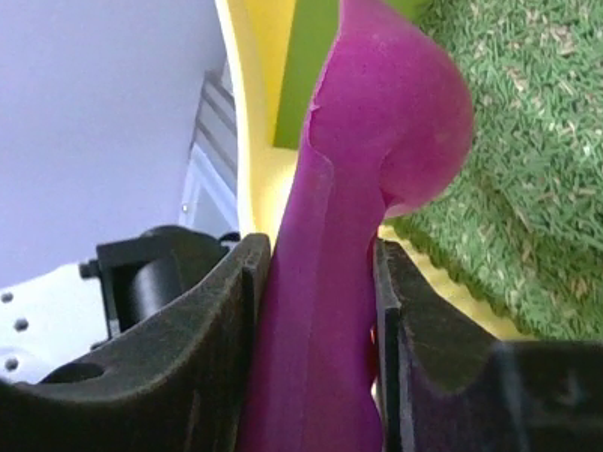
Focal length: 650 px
Query: i need the depth for point <8, 367>
(in centimeters) A rough figure will do. Digits only.
Result: 31
Query: Is it more than 20 cm from the camera to point <278, 359>?
Result: No.
Query: Is point <376, 71> more distant from the camera than 43 cm?
Result: No.
Query: I need the depth offset of point <95, 235> relative to point <423, 236>, please. (in centimeters) A rough figure will do. Digits only.
Result: 33
